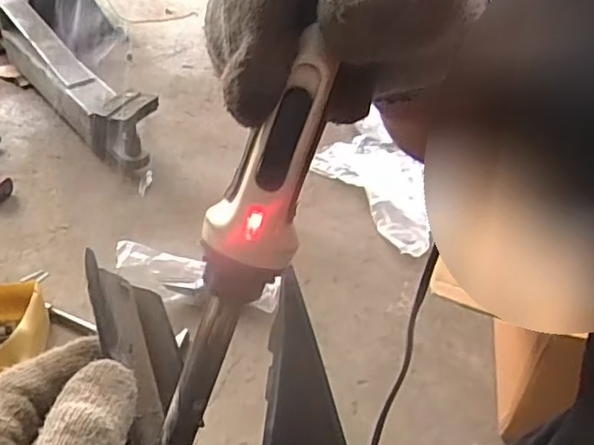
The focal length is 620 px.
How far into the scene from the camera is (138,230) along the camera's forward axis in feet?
3.985

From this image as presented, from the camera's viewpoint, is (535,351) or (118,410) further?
(535,351)

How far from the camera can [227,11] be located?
17.1cm

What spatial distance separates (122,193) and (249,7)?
3.851 ft

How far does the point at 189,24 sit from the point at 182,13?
99 millimetres

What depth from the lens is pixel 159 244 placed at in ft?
3.889

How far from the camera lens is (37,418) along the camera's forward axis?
8.45 inches

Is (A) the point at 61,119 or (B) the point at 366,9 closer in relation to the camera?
(B) the point at 366,9

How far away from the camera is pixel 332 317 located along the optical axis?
107.7cm

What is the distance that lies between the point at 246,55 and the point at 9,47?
5.751ft

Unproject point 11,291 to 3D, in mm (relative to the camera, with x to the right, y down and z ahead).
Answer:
(-464, 113, 951)

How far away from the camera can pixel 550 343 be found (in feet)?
2.547

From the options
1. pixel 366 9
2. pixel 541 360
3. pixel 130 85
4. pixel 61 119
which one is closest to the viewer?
pixel 366 9

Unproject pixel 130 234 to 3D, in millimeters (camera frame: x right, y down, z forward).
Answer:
(-335, 24, 1198)

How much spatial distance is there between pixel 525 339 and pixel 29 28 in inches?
54.46

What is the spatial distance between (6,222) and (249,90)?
1.185 metres

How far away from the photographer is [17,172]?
1313 millimetres

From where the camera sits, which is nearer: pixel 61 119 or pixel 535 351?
pixel 535 351

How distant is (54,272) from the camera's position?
109.6cm

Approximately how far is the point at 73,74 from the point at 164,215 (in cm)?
48.9

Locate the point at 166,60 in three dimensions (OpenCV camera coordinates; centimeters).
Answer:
(-40.6, -50.5, 185.3)

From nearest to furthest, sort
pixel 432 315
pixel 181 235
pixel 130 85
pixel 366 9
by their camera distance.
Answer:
pixel 366 9, pixel 432 315, pixel 181 235, pixel 130 85

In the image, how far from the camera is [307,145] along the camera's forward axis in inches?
7.07
